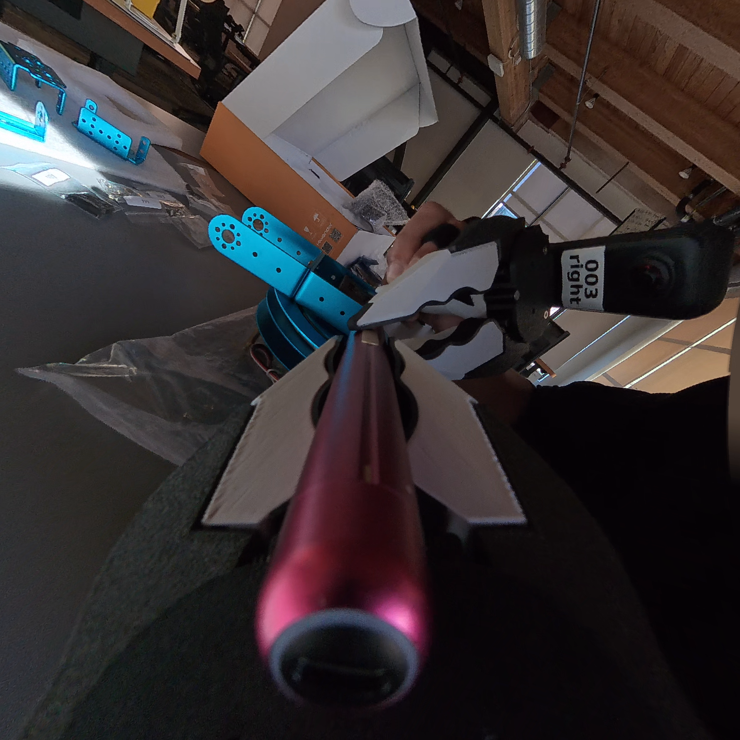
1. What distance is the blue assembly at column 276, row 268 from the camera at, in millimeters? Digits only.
207
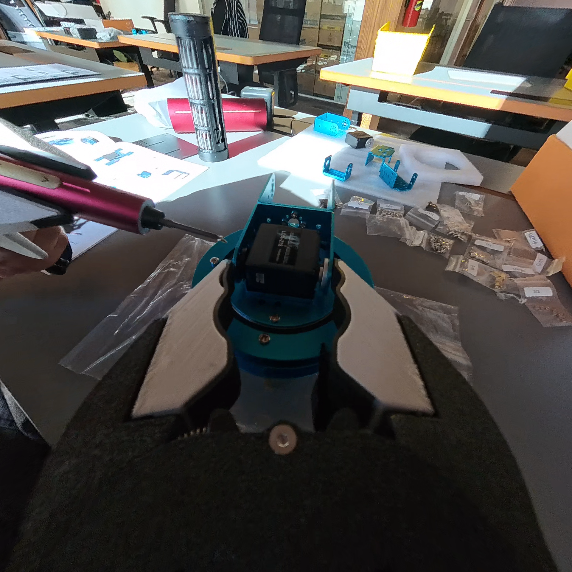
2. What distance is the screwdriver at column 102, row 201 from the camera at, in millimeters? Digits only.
115
